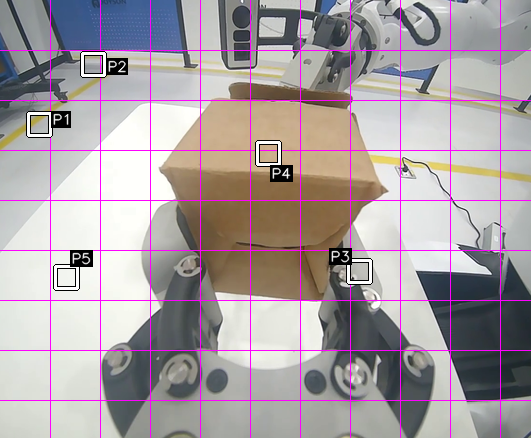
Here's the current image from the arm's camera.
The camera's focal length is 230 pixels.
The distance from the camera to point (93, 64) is 266 cm.
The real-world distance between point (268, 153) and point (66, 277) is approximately 34 cm.
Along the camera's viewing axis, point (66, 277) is 28 cm out.
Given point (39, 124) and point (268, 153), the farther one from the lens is point (39, 124).
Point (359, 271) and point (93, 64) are 383 cm apart.
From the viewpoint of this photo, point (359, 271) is 10 cm away.
